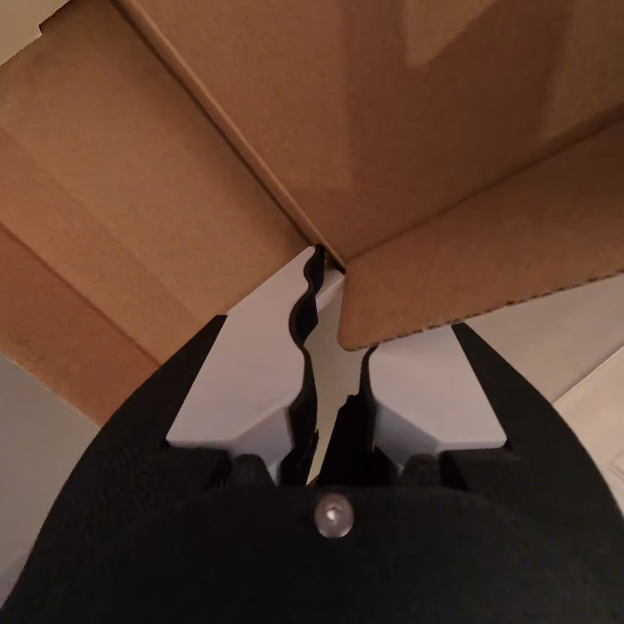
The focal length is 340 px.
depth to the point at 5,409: 182 mm
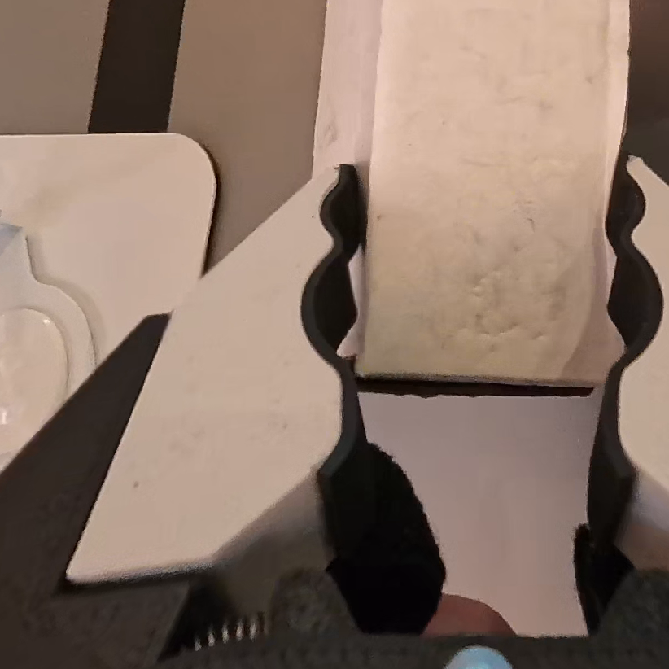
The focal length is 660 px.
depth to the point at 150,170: 306 mm
